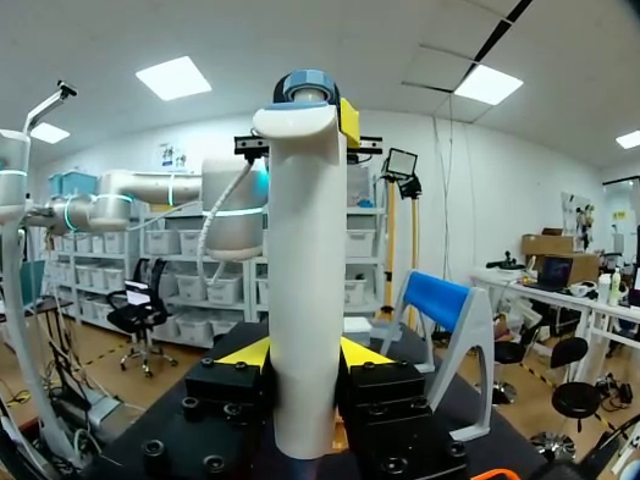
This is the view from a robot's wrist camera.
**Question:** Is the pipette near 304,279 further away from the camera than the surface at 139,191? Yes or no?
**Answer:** No

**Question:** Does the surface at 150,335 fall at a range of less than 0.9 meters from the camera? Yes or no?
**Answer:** No

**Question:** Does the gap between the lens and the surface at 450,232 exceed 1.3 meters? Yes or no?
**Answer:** Yes

